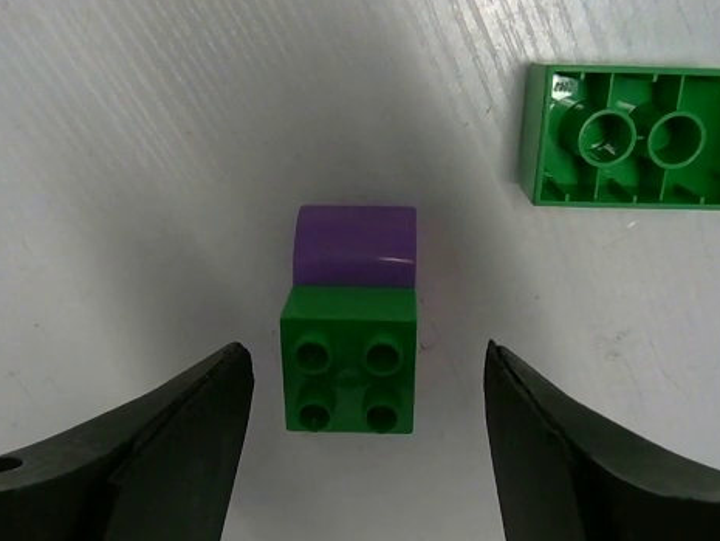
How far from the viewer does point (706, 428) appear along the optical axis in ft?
0.612

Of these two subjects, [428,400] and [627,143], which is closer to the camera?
[627,143]

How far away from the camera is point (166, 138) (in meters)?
0.165

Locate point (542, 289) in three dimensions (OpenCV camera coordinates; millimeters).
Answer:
(53, 5, 173)

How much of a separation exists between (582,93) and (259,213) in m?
0.089

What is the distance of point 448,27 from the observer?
15.0 cm

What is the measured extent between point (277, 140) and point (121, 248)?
5.6 cm

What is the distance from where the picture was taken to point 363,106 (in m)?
0.158

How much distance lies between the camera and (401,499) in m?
0.203

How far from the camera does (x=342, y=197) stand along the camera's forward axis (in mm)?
167

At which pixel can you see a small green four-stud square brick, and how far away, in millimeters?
(349, 363), 141 millimeters

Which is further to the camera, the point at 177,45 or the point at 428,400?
the point at 428,400

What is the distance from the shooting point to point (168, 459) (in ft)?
0.314

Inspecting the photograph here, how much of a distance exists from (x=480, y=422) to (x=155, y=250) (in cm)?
11.2

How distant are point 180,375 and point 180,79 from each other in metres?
0.080

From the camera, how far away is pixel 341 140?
161mm

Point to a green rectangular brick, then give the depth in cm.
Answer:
[640, 137], 13.7 cm

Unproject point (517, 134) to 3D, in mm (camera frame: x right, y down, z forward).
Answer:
(41, -36, 158)
